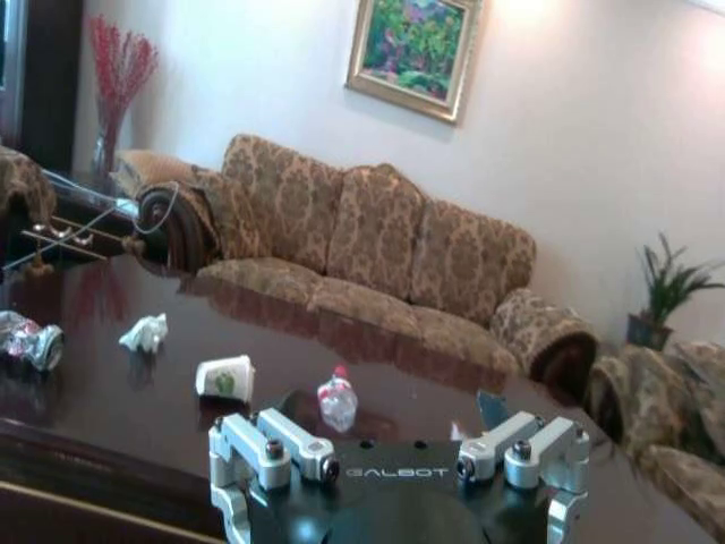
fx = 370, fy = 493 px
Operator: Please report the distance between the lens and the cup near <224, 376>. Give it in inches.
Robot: 27.8 inches
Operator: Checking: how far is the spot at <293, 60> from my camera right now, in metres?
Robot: 2.475 metres
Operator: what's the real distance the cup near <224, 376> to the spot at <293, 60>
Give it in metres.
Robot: 2.172 metres
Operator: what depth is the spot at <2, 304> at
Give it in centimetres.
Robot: 79.6 centimetres
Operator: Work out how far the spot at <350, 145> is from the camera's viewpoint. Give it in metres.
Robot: 2.535 metres
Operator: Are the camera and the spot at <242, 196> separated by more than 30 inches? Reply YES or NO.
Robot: YES
